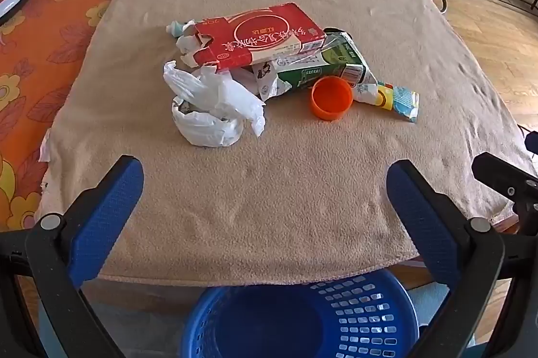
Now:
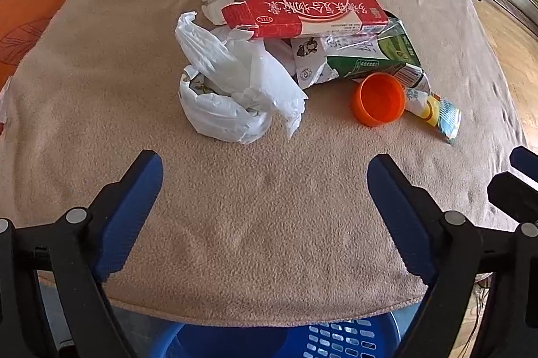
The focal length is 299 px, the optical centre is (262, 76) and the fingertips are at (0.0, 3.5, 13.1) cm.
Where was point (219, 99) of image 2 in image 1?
[199, 115]
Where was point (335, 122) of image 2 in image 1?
[297, 122]
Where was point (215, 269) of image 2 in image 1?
[218, 240]
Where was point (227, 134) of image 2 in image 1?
[211, 140]
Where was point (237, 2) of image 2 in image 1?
[203, 48]
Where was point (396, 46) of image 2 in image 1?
[338, 53]
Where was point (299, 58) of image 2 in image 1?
[259, 80]
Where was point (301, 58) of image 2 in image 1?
[261, 79]
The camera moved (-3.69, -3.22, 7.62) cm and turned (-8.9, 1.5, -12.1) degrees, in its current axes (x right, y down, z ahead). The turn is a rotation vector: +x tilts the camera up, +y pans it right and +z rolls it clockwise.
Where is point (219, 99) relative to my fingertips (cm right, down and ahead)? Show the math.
Same point in image 1: (199, 115)
Lens distortion: small
Corrected for the turn = (199, 115) rotated by (8.9, -1.5, 12.1) degrees = (189, 54)
Shift in y = 54 - 99 = -45 px
Pixels from centre = 54 - 76 = -22 px
Depth = (focal length * move down - pixels from centre * move ahead) / shift = (299 * (-3.22) - (-22) * 7.62) / (-45) = (-962.78 - (-167.64)) / (-45) = -795.14 / (-45) = 17.7 cm
Right of the camera = (x - centre x) * depth / focal length = (219 - 262) * 17.7 / 299 = -2.5 cm
Down from the camera = (y - centre y) * depth / focal length = (99 - 76) * 17.7 / 299 = 1.4 cm
From the fingertips = (right, down, depth) - fingertips = (-2.5, 1.4, 17.7) - (0.0, 3.5, 13.1) = (-2.5, -2.1, 4.6) cm
Would the fingertips close on that exact spot? no
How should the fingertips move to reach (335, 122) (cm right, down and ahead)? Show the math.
Same point in image 1: (297, 122)
Lens distortion: small
Corrected for the turn = (297, 122) rotated by (8.9, -1.5, 12.1) degrees = (283, 81)
Shift in x = 283 - 335 = -52 px
Pixels from centre = 283 - 262 = 21 px
Depth = (focal length * move right - pixels from centre * move ahead) / shift = (299 * (-3.69) - 21 * 7.62) / (-52) = (-1103.31 - 160.02) / (-52) = -1263.33 / (-52) = 24.3 cm
Right of the camera ≈ 6.1 cm
Down from the camera ≈ 3.9 cm
From the fingertips = (right, down, depth) - fingertips = (6.1, 3.9, 24.3) - (0.0, 3.5, 13.1) = (6.1, 0.4, 11.2) cm
Would the fingertips close on that exact spot? no
